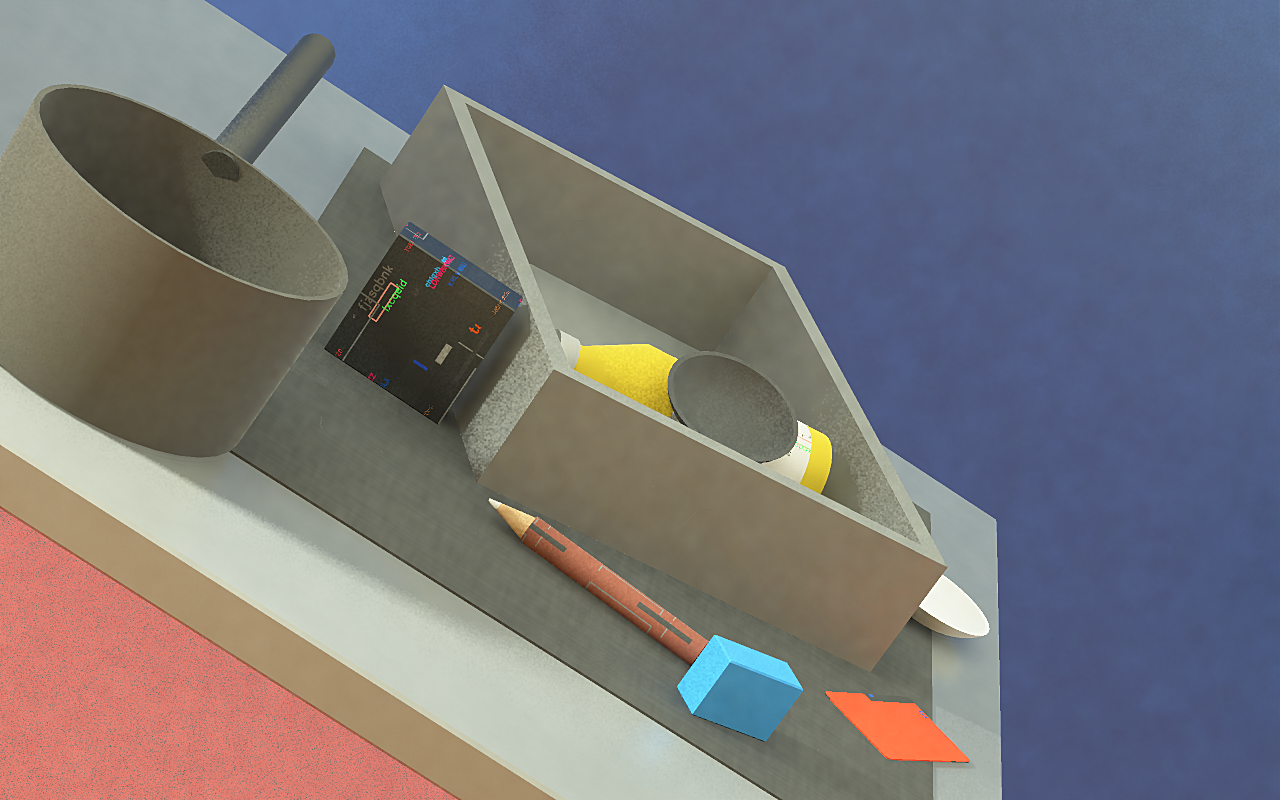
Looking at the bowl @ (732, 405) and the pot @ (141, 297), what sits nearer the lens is the pot.
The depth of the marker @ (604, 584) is 1.78 meters.
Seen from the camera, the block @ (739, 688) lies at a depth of 1.73 meters.
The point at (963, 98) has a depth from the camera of 4.27 meters.
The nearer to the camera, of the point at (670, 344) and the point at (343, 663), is the point at (343, 663).
